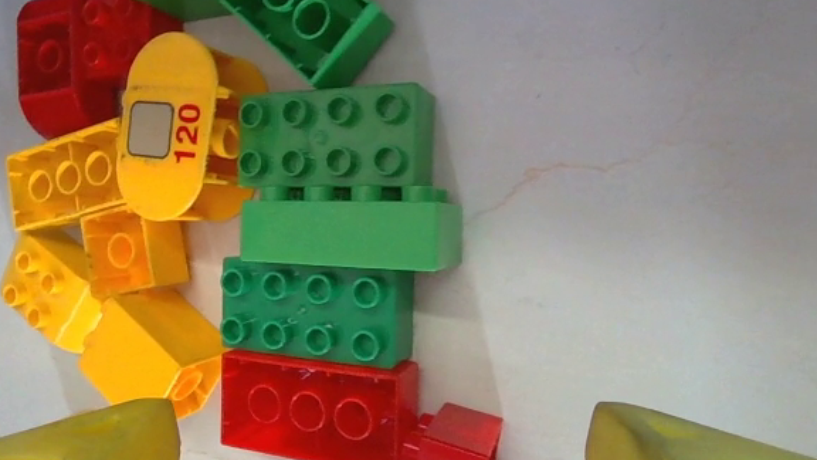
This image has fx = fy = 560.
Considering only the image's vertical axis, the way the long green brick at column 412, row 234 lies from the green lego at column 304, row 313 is up.
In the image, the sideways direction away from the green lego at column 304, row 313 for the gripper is right.
